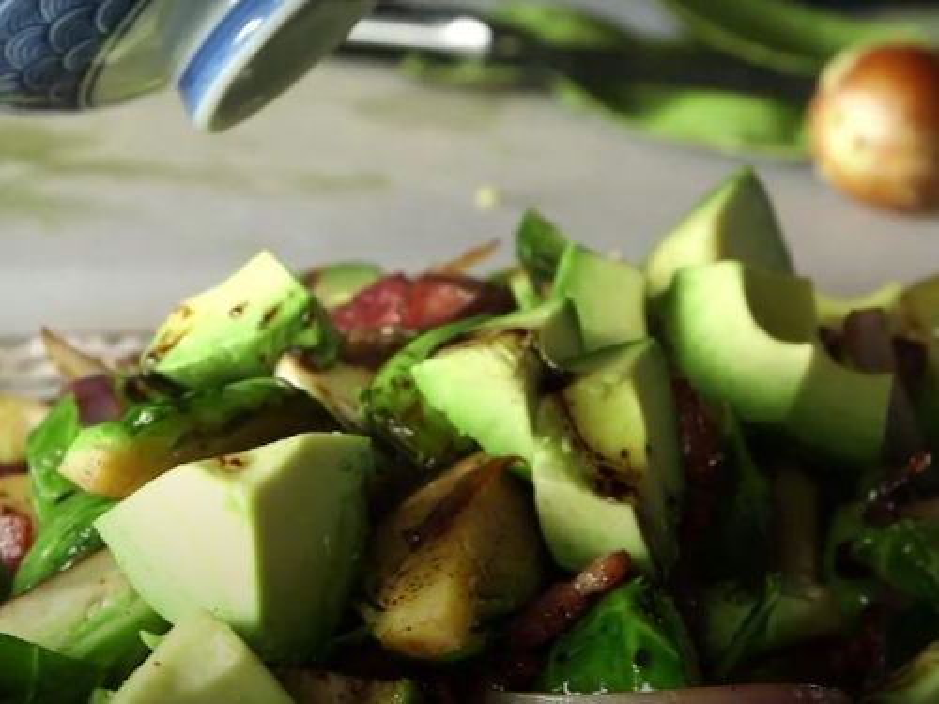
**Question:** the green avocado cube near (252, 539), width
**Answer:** 2.7 cm

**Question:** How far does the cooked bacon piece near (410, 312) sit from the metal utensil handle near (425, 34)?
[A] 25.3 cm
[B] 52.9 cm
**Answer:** A

